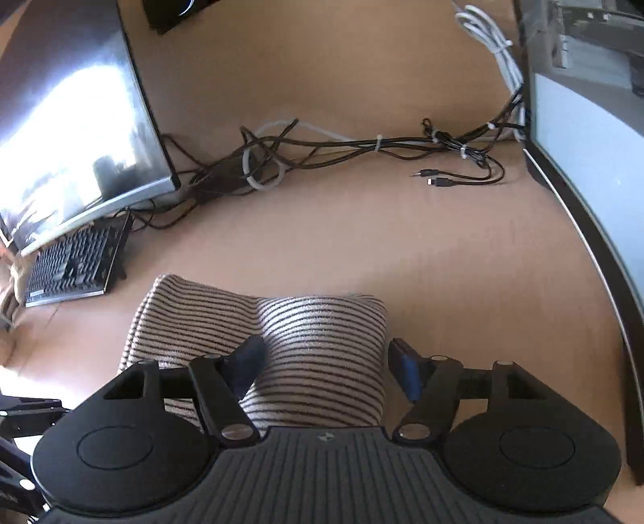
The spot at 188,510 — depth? Depth: 34 mm.
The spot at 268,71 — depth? Depth: 341 mm.
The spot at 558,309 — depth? Depth: 163 mm.
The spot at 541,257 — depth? Depth: 196 mm.
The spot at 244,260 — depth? Depth: 300 mm.
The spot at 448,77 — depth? Depth: 297 mm.
